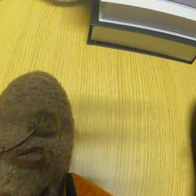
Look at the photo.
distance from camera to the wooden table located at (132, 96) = 24.8 centimeters
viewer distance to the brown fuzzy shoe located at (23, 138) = 11.7 centimeters
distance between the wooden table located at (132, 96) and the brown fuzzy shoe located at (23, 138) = 16.2 centimeters
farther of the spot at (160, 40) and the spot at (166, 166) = The spot at (160, 40)
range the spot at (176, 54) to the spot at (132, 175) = 20.8 centimeters
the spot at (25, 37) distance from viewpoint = 27.9 centimeters
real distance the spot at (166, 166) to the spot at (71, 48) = 21.9 centimeters
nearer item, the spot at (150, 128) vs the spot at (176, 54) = The spot at (150, 128)
